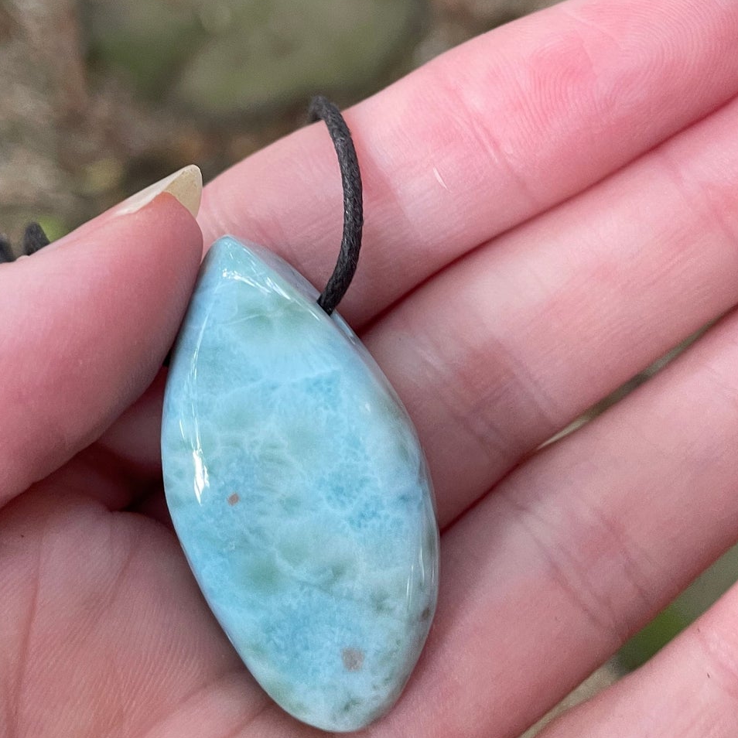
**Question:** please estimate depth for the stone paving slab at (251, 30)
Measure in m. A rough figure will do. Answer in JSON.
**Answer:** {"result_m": 1.02}

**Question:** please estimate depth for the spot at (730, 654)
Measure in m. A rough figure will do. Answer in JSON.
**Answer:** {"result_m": 0.75}

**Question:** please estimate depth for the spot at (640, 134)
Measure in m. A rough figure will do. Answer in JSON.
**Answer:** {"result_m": 0.81}

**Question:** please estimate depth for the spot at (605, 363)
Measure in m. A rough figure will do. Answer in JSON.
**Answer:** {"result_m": 0.81}

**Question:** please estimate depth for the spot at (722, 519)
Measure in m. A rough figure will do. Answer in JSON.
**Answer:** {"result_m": 0.79}

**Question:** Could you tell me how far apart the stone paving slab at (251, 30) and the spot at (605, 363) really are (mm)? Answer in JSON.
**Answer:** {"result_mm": 322}

